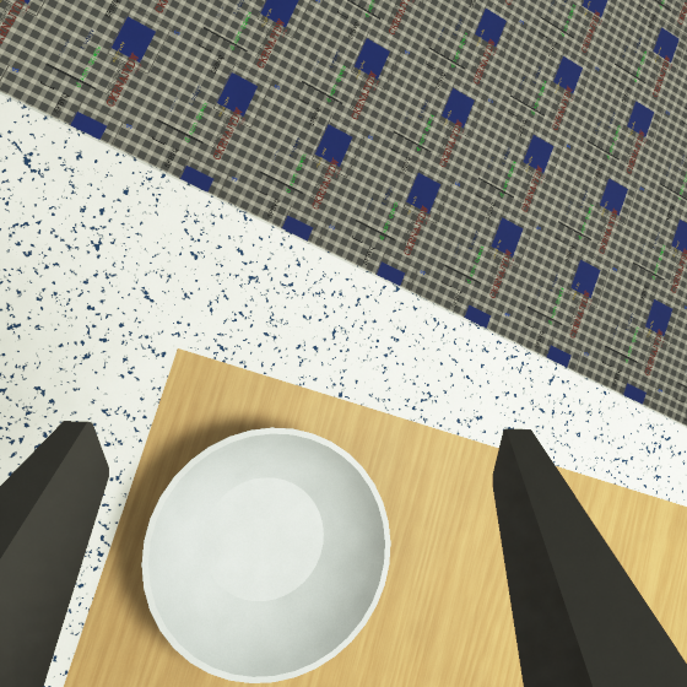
Relative to the gripper, the bowl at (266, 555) is on the left.
Relative to the gripper, the point at (50, 404) is on the left.
Relative to the gripper, the point at (38, 379) is on the left.
Relative to the gripper, the point at (621, 498) is on the right.
The camera sees the point at (38, 379) at a depth of 31.5 cm.
In the pointing direction, the distance still to close between the jaws and the bowl is 11.1 cm.
